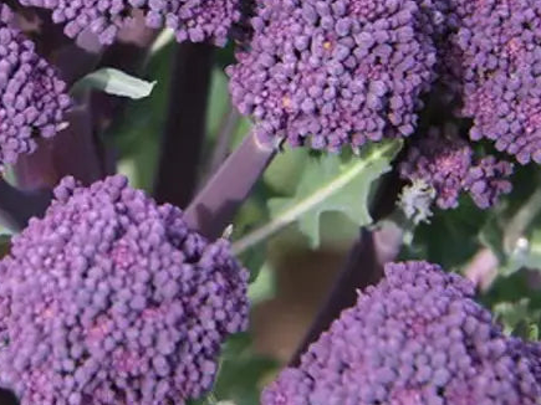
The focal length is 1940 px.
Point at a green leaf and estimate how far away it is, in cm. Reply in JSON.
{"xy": [326, 194], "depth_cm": 26.2}
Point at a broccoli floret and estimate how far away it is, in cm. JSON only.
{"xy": [106, 309], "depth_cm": 22.0}
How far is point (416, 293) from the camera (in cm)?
22.9
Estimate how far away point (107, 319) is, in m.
0.220
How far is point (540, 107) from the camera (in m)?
0.244
